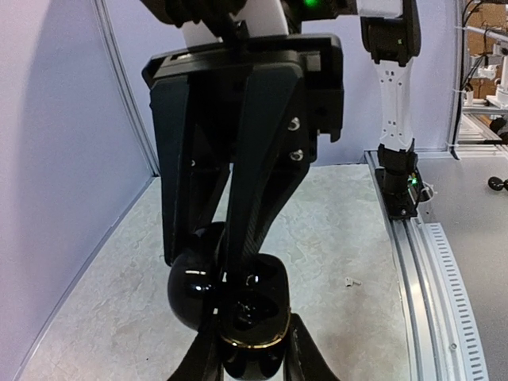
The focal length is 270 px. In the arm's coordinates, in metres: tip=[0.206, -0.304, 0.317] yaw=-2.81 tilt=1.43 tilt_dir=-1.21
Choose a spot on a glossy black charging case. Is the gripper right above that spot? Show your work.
Glossy black charging case: pixel (261, 320)
Going straight down, the gripper lands at: (252, 326)
Error right in the image ≈ 0.006 m
Error up in the image ≈ -0.008 m, after correcting for the viewing angle (in raw pixels, the point is above the landing spot)
Image right, in the arm's axes = (cos(yaw), sin(yaw)) = (cos(-2.81), sin(-2.81)) = (-0.946, -0.326)
Image up, in the arm's axes = (-sin(yaw), cos(yaw)) = (0.326, -0.946)
Move = error right × image right + error up × image up = 0.006 × (-0.946, -0.326) + (-0.008) × (0.326, -0.946) = (-0.008, 0.006) m
New position = tip + move = (0.206, -0.304) + (-0.008, 0.006) = (0.198, -0.298) m
Length of the move = √((-0.008)² + 0.006²) = 0.010 m
Lined up (within 0.02 m)? 0.010 < 0.02, so yes
